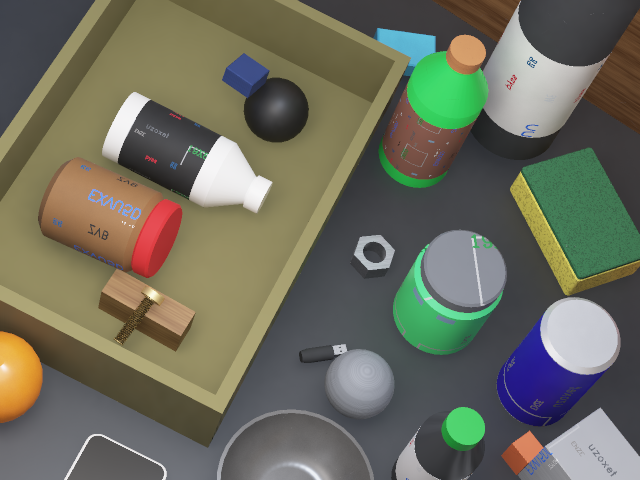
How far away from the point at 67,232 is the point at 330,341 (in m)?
0.239

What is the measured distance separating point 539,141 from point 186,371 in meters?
0.390

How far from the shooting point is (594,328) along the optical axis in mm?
1238

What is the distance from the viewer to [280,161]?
1.389 meters

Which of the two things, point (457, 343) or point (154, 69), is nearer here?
point (457, 343)

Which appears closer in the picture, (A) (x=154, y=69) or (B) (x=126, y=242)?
(B) (x=126, y=242)

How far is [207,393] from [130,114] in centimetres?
25.8

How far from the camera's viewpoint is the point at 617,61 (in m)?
1.673

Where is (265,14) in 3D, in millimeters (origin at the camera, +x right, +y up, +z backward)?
(-48, 200, -1401)

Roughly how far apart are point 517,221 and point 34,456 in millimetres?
479

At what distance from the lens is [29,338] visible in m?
1.231

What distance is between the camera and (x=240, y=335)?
130.4 centimetres

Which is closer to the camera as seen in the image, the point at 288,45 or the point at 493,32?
the point at 288,45

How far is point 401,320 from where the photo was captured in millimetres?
1322

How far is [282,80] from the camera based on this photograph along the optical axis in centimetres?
136.7

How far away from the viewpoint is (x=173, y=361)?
128.1 centimetres

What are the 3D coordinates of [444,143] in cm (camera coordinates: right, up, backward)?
(10.6, 8.2, -134.3)
